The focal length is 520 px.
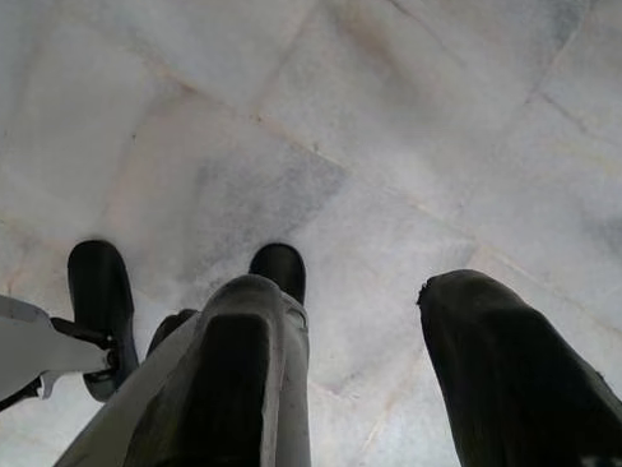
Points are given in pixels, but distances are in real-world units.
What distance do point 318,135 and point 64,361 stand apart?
0.377 meters

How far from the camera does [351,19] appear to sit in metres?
0.630

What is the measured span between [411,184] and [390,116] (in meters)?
0.086

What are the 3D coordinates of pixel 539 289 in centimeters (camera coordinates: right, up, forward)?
(28.0, -6.9, 65.2)

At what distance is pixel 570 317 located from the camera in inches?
25.79

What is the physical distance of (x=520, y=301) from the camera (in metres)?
0.083

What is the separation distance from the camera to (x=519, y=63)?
0.639 metres

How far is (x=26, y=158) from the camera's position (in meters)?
0.633

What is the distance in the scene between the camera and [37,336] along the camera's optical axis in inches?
16.47

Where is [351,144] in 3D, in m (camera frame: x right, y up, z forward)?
(0.048, 0.108, 0.637)

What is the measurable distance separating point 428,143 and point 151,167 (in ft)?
1.126

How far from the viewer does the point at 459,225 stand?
64.4 cm

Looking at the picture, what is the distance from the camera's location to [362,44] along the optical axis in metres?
0.632

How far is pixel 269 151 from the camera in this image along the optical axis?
63.5 cm

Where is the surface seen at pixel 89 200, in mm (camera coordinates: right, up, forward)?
(-280, 41, 637)

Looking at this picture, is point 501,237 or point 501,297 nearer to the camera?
point 501,297

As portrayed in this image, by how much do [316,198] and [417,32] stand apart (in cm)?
23.2

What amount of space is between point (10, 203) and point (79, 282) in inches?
5.66

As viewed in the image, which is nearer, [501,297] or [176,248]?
[501,297]

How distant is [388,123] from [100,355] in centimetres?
42.8
